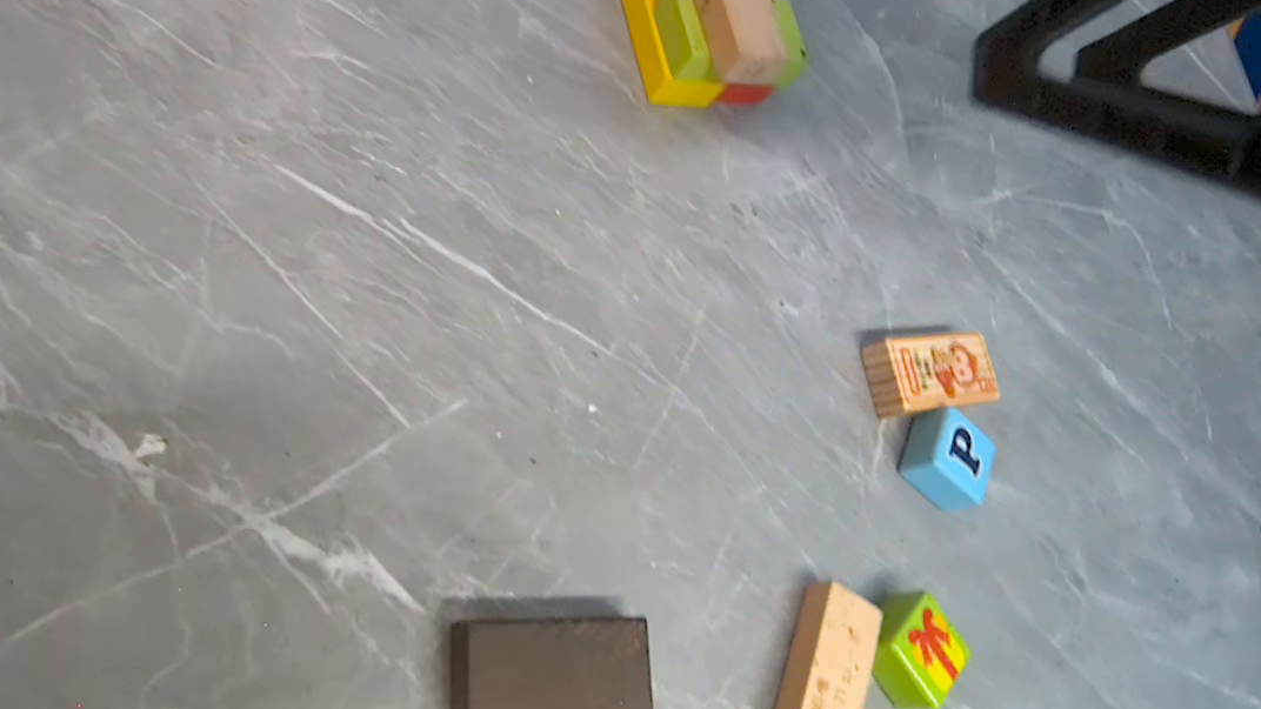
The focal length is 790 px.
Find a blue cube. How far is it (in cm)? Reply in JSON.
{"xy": [949, 459], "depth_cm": 31.7}
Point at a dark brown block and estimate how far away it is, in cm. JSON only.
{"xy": [553, 676], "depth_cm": 23.2}
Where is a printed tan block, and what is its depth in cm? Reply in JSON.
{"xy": [929, 374], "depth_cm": 33.1}
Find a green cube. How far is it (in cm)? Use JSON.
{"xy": [920, 653], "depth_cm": 28.5}
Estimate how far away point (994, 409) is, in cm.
36.4
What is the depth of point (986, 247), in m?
0.393
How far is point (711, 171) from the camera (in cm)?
32.9
